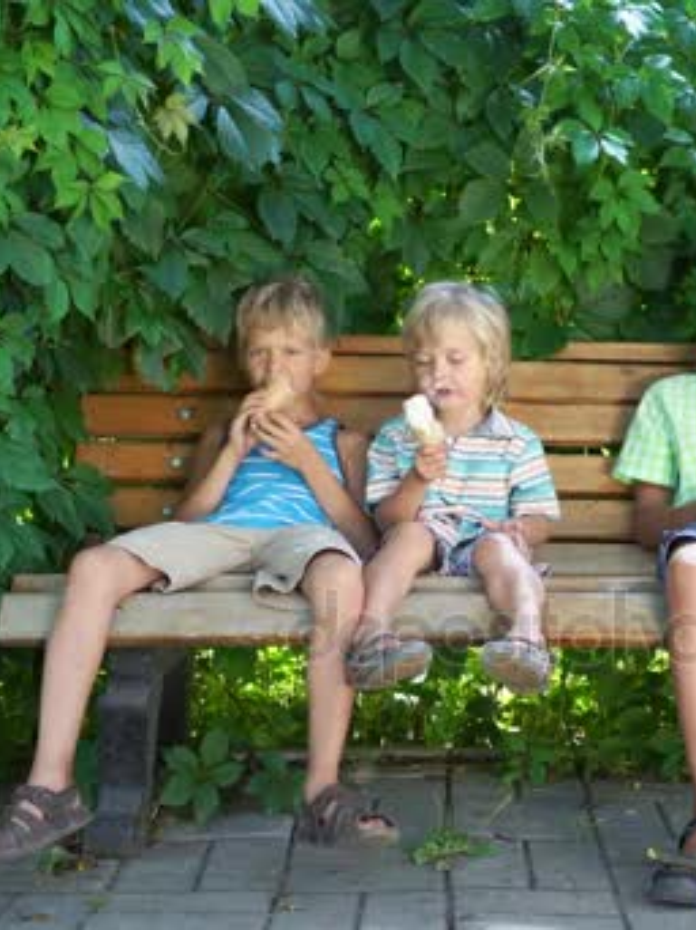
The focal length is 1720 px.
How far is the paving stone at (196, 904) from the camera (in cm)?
318.0
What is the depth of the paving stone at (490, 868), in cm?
339.6
